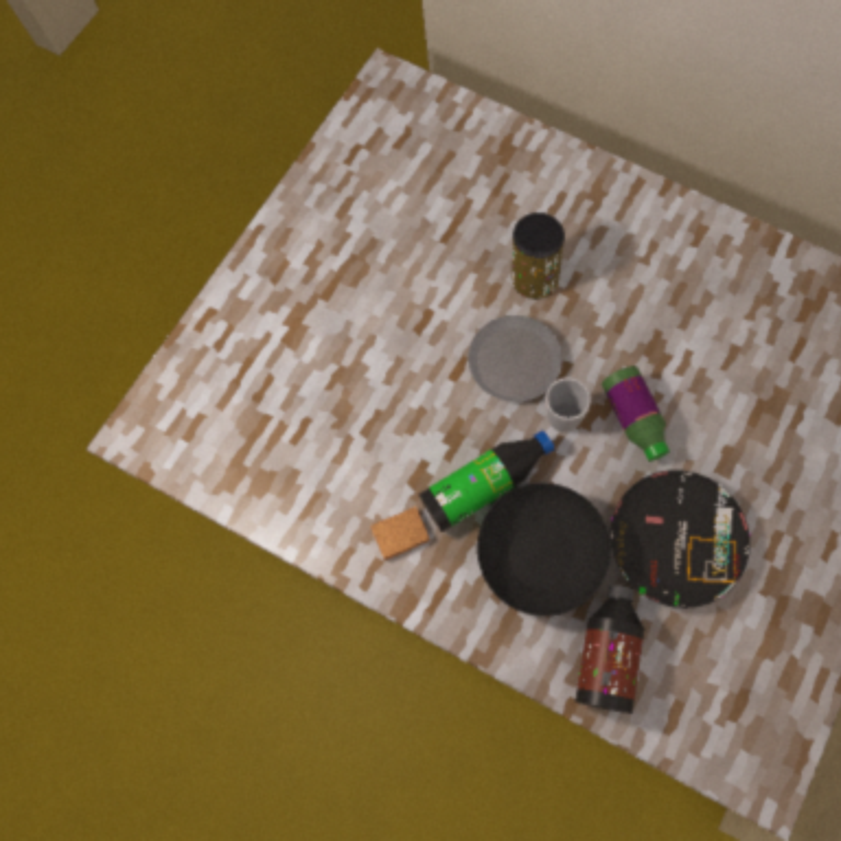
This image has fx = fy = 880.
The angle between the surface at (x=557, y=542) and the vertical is 89 degrees.
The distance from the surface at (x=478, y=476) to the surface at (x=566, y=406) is 166 millimeters.
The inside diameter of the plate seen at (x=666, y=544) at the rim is 170 millimeters.
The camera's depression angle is 70 degrees.
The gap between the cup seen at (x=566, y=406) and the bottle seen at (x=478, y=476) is 16 millimeters.
